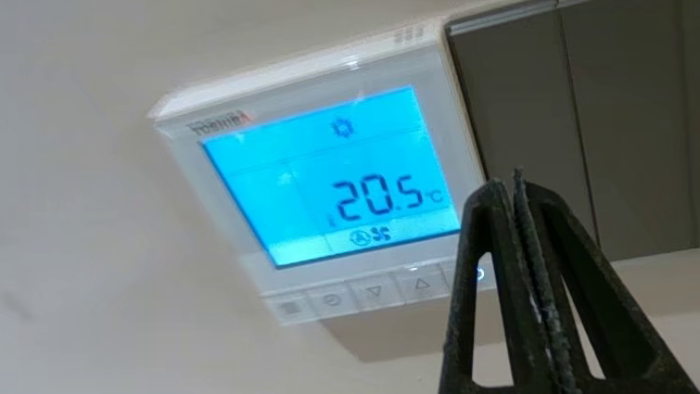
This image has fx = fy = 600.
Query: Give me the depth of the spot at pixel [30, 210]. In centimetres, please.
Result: 25.7 cm
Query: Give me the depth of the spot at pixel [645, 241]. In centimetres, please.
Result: 19.6 cm
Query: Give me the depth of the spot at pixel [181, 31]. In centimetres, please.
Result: 20.6 cm
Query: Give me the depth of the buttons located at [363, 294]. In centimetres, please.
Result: 22.7 cm
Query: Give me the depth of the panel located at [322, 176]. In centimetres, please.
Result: 20.5 cm
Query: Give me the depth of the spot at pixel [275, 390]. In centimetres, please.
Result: 28.5 cm
